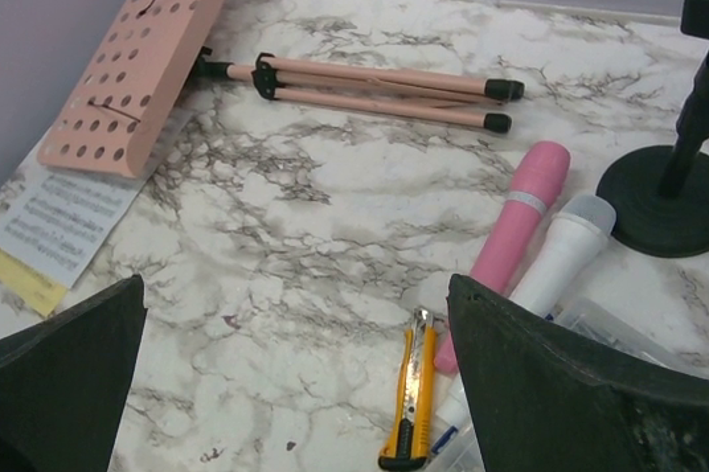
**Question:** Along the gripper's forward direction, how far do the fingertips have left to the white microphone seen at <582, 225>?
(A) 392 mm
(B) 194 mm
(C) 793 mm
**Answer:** (B)

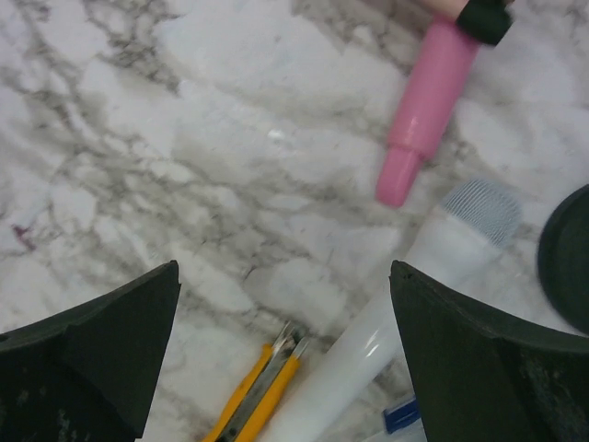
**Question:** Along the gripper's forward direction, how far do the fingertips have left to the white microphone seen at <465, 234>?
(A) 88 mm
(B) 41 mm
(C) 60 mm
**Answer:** (B)

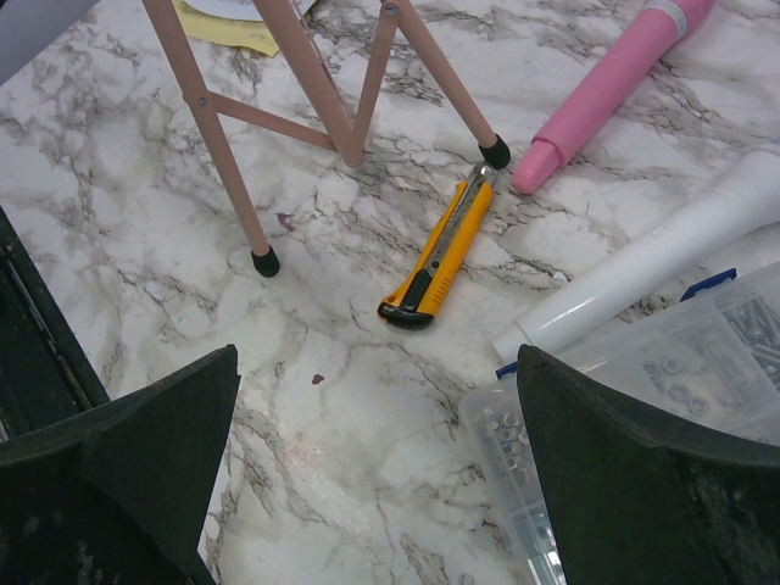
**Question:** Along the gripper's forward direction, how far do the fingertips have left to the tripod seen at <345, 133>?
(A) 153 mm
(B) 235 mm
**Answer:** (B)

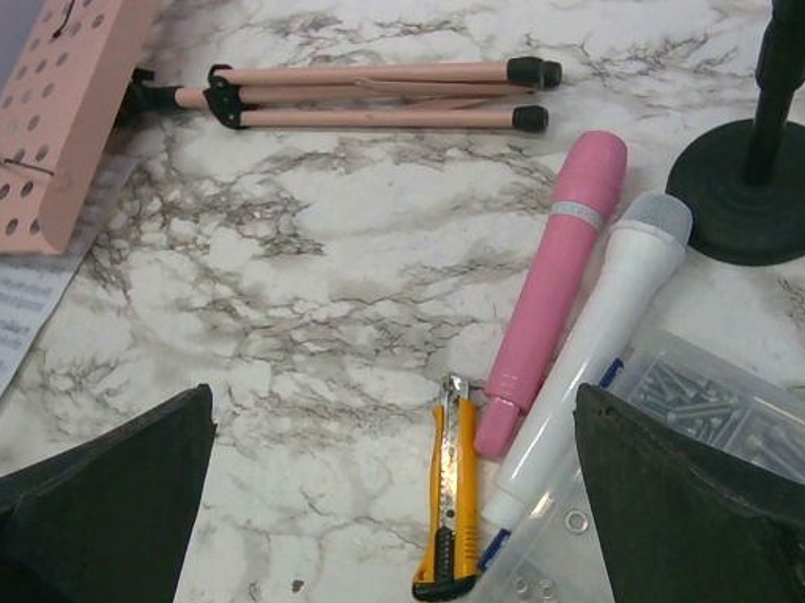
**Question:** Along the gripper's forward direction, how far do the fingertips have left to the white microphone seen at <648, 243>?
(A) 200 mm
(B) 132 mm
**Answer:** (A)

